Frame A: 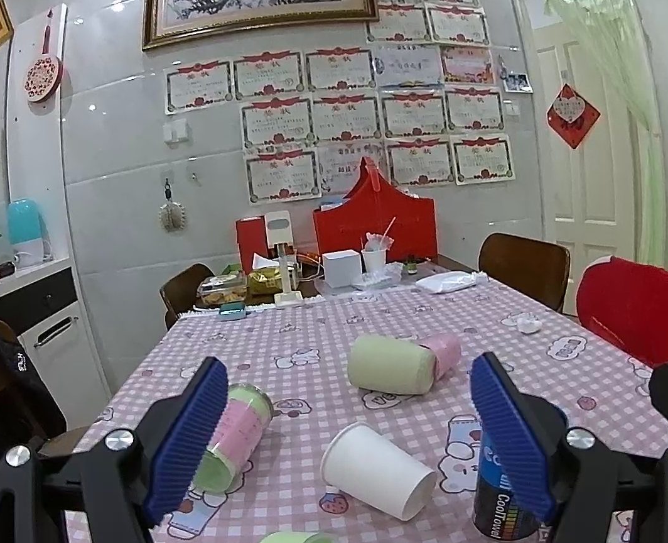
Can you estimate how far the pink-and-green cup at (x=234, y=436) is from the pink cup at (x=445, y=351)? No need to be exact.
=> The distance of the pink cup at (x=445, y=351) from the pink-and-green cup at (x=234, y=436) is about 31 centimetres.
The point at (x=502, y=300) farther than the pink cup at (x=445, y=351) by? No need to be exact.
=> Taking the pink cup at (x=445, y=351) as the reference, the point at (x=502, y=300) is farther away by 29 centimetres.
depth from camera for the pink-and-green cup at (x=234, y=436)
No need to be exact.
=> The depth at the pink-and-green cup at (x=234, y=436) is 36 centimetres.
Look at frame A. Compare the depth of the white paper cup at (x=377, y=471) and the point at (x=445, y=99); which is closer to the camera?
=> Checking the white paper cup at (x=377, y=471) against the point at (x=445, y=99), the one with less depth is the white paper cup at (x=377, y=471).
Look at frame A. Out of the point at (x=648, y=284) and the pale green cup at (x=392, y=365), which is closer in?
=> Of the two, the point at (x=648, y=284) and the pale green cup at (x=392, y=365), the one nearest the camera is the pale green cup at (x=392, y=365).
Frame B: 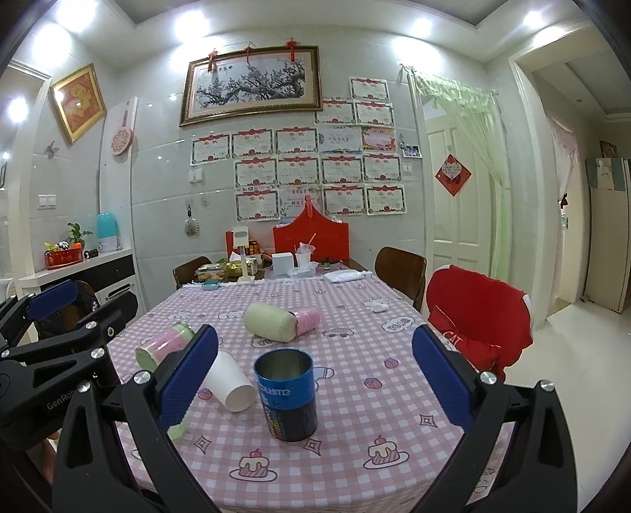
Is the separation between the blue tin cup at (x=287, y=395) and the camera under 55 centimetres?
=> yes
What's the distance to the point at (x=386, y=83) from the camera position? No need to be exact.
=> The distance from the camera to the point at (x=386, y=83) is 137 centimetres.
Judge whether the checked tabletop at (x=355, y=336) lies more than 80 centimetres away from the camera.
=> no
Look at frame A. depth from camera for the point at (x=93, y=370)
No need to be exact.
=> The point at (x=93, y=370) sits 145 centimetres from the camera.
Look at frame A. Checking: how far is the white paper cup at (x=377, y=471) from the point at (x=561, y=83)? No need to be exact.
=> A string stretched from the white paper cup at (x=377, y=471) to the point at (x=561, y=83) would measure 258 centimetres.
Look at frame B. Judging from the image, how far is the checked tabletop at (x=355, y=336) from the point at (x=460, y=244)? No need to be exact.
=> The point at (x=460, y=244) lies at a distance from the checked tabletop at (x=355, y=336) of about 212 centimetres.
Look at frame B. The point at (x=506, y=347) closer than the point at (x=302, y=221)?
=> yes
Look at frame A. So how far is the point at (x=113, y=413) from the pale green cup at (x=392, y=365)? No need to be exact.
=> The distance from the point at (x=113, y=413) to the pale green cup at (x=392, y=365) is 43 centimetres.
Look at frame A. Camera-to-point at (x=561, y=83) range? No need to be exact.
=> From the lens, the point at (x=561, y=83) is about 196 centimetres away.
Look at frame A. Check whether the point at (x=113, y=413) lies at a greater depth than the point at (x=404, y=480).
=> yes
